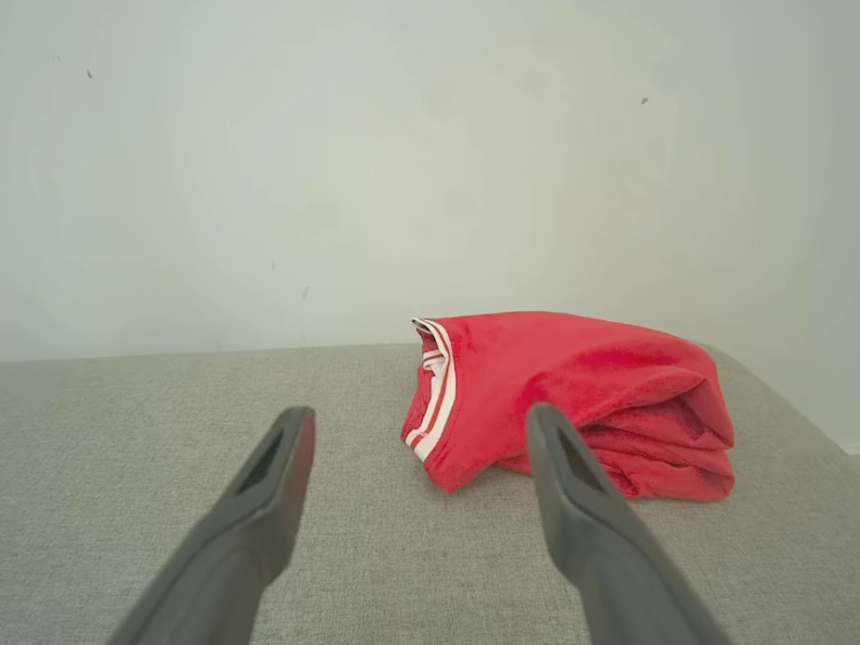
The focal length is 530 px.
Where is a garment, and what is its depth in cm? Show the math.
Location: (624, 374)
Edges: (414, 398), (726, 410)
Size in pixels = √((726 - 414)² + (410 - 398)²) = 312 px
Physical size ≈ 19.2 cm
Depth = focal length × physical size / size in pixels = 530 × 19.2 / 312 = 32.6 cm
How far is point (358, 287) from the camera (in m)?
0.628
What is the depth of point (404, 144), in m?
0.556
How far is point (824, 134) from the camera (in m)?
0.564
